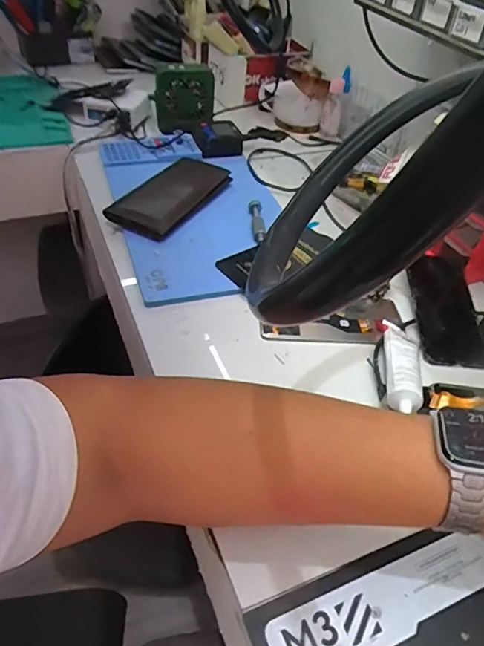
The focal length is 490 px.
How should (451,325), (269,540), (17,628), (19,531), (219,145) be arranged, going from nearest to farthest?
1. (19,531)
2. (269,540)
3. (17,628)
4. (451,325)
5. (219,145)

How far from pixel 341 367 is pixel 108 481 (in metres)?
0.274

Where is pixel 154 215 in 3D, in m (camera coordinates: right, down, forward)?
(-0.113, -0.138, 0.624)

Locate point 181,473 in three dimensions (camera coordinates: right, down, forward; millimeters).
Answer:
(-37, 92, 298)

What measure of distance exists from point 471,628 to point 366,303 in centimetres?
33.6

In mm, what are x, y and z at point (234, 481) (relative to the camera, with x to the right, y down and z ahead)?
(-5, 99, 302)

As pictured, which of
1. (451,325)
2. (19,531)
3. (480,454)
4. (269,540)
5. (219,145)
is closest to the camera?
(19,531)

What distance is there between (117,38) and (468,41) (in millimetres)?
986

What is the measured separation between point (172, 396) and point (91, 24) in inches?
44.45

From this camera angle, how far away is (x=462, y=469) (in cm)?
27.9

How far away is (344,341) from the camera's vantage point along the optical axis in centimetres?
51.3

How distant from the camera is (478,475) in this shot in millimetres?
277

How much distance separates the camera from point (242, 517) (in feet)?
1.033

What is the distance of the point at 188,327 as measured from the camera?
503mm

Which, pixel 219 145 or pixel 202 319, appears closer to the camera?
pixel 202 319

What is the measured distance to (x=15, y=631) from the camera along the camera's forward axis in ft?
1.495

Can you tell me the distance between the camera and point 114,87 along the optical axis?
87.4cm

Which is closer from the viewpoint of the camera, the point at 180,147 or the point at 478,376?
the point at 478,376

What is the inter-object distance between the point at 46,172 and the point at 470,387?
0.808 meters

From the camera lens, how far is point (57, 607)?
1.557 ft

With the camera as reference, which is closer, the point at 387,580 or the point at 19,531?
the point at 19,531

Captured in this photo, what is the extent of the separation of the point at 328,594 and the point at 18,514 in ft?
0.696

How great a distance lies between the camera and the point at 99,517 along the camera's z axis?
298 mm
